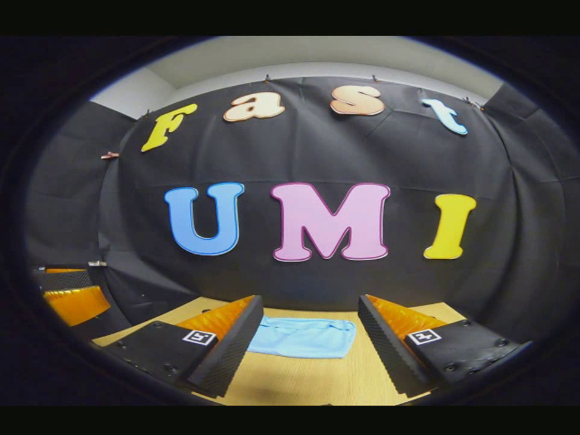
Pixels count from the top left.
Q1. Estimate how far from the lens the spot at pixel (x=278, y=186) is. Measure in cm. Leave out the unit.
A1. 53.7

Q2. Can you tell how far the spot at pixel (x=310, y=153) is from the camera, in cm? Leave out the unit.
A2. 50.9

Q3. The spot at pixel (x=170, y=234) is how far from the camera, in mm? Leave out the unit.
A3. 634

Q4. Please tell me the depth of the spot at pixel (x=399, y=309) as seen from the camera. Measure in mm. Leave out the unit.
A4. 93

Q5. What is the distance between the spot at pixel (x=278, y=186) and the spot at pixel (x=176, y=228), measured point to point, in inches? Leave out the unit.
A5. 18.1

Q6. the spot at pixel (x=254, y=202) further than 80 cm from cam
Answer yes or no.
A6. No

